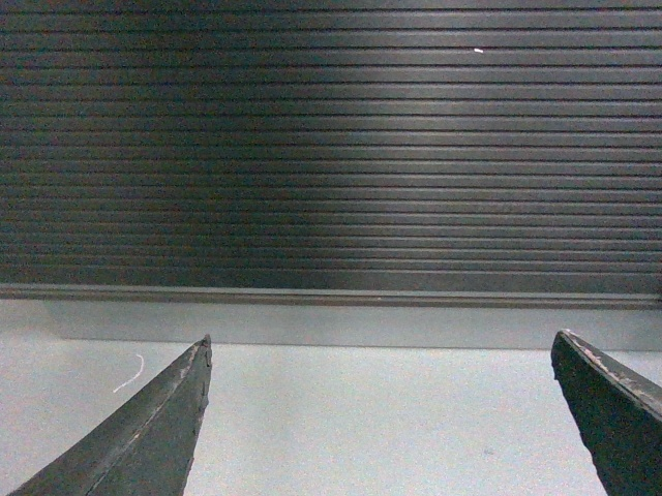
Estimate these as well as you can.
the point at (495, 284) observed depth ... 75 cm
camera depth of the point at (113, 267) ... 76 cm
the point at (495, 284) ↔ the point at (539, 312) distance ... 16 cm
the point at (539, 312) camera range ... 84 cm
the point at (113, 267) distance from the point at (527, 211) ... 74 cm
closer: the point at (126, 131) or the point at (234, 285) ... The point at (126, 131)
